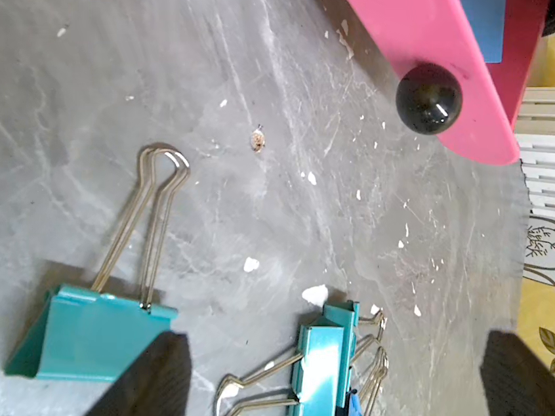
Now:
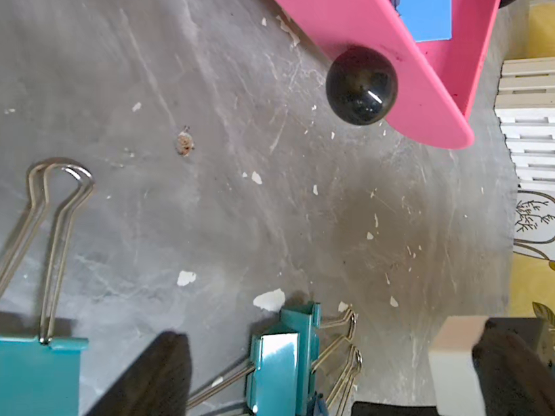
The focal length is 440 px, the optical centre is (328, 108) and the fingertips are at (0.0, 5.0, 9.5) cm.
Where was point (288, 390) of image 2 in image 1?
[330, 380]
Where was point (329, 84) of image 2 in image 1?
[399, 96]
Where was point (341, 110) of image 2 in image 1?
[409, 120]
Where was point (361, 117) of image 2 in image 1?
[426, 127]
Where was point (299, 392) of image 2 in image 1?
[340, 384]
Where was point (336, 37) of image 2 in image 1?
[407, 53]
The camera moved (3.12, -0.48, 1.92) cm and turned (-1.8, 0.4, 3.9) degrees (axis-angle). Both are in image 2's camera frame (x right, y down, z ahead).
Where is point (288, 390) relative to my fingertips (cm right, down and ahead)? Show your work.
Same point in image 1: (330, 380)
Lens distortion: small
Corrected for the turn = (330, 380) rotated by (1.8, -0.4, -3.9) degrees = (345, 361)
Shift in x = 345 − 288 = 57 px
Pixels from centre = 345 − 328 = 17 px
Depth = (focal length × move right − pixels from centre × move ahead) ÷ shift = (440 × 3.12 − 17 × 1.92) ÷ 57 = (1372.8 − 32.64) ÷ 57 = 1340.16 ÷ 57 = 23.5 cm
Right of the camera ≈ -2.1 cm
Down from the camera ≈ 14.1 cm
Offset = (right, down, depth) − fingertips = (-2.1, 14.1, 23.5) − (0.0, 5.0, 9.5) = (-2.1, 9.1, 14.0) cm
If I closed now, would that point be between the fingertips? no
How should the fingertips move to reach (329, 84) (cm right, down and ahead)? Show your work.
Same point in image 1: (399, 96)
Lens distortion: small
Corrected for the turn = (399, 96) rotated by (1.8, -0.4, -3.9) degrees = (395, 77)
Shift in x = 395 − 329 = 66 px
Pixels from centre = 395 − 328 = 67 px
Depth = (focal length × move right − pixels from centre × move ahead) ÷ shift = (440 × 3.12 − 67 × 1.92) ÷ 66 = (1372.8 − 128.64) ÷ 66 = 1244.16 ÷ 66 = 18.9 cm
Right of the camera = (x − centre x) × depth ÷ focal length = (329 − 328) × 18.9 ÷ 440 = 0.0 cm
Down from the camera = (y − centre y) × depth ÷ focal length = (84 − 108) × 18.9 ÷ 440 = -1.0 cm
Offset = (right, down, depth) − fingertips = (0.0, -1.0, 18.9) − (0.0, 5.0, 9.5) = (0.0, -6.0, 9.4) cm
If I closed now, would that point be between the fingertips? no
